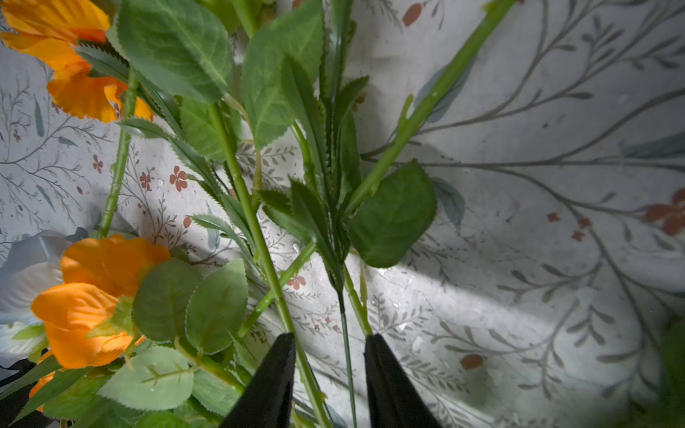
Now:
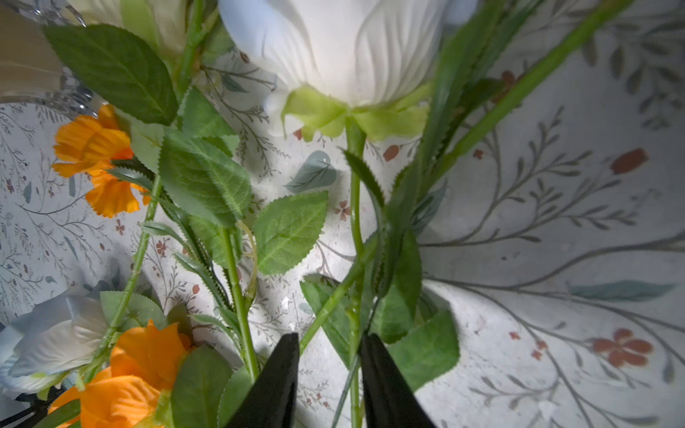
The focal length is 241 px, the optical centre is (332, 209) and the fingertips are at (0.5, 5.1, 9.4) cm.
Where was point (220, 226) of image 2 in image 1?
[205, 104]
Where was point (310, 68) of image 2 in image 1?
out of view
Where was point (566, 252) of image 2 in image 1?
[623, 105]
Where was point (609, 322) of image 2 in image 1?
[667, 184]
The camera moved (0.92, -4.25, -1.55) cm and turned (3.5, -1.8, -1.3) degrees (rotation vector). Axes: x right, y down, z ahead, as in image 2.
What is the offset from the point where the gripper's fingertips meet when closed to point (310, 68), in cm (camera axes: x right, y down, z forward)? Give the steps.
Match in image 1: out of view, so can't triangulate
Estimated depth ≈ 7.7 cm
Right of the camera ≈ -0.7 cm
Down from the camera ≈ -4.2 cm
From the fingertips = (right, down, depth) - fingertips = (-0.7, -4.2, 7.7) - (0.5, 5.1, 9.4) = (-1.2, -9.3, -1.7) cm
Between the fingers? no
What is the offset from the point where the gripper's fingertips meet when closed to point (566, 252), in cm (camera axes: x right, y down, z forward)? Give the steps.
Match in image 1: (623, 105)
Lens distortion: small
Corrected for the turn = (623, 105) rotated by (-3.5, 1.8, 1.3) degrees = (637, 125)
Parallax in y = 125 - 252 = -127 px
Pixels from centre = 125 - 209 = -84 px
Depth = (focal length · move down - pixels from centre · move ahead) / parallax = (241 · (-4.25) - (-84) · (-1.55)) / (-127) = (-1024.25 - 130.2) / (-127) = -1154.45 / (-127) = 9.1 cm
Right of the camera ≈ 8.9 cm
Down from the camera ≈ 1.5 cm
From the fingertips = (right, down, depth) - fingertips = (8.9, 1.5, 9.1) - (0.5, 5.1, 9.4) = (8.4, -3.6, -0.3) cm
Between the fingers? no
